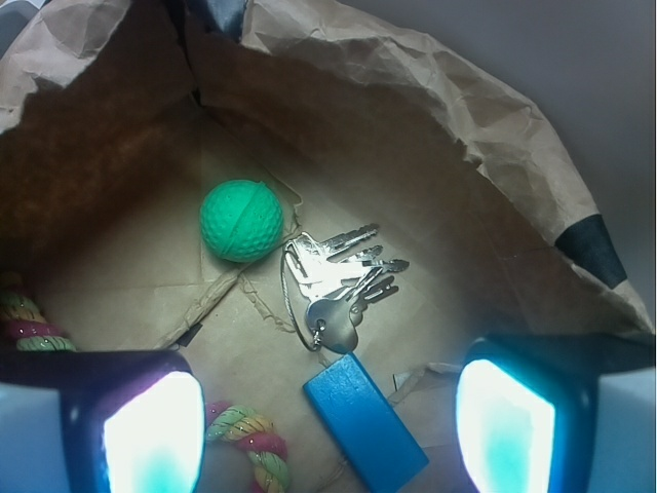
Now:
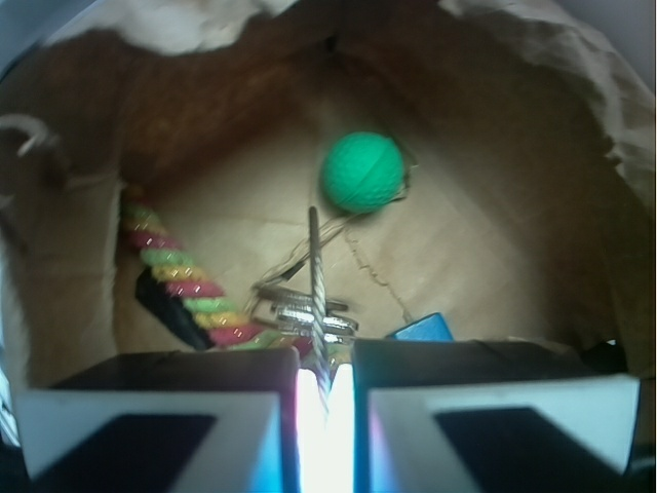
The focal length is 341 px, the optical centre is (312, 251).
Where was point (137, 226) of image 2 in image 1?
[10, 315]
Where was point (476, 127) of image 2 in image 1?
[354, 156]
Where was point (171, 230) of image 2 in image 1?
[51, 314]
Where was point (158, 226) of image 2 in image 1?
[31, 312]
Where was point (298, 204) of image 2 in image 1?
[187, 264]
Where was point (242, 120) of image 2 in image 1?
[120, 187]
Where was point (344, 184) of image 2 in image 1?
[217, 236]
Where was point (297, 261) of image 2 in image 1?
[190, 324]
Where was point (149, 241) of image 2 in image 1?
[22, 330]
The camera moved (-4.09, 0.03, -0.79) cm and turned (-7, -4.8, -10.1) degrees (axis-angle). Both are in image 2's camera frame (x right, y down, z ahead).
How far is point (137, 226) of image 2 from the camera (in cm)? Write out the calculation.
In image 1: (10, 315)
Lens distortion: too large to triangulate
Depth by eye ~ 16.2 cm
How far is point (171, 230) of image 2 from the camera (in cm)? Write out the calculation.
In image 1: (51, 314)
Lens distortion: too large to triangulate
Depth by eye ~ 17.9 cm
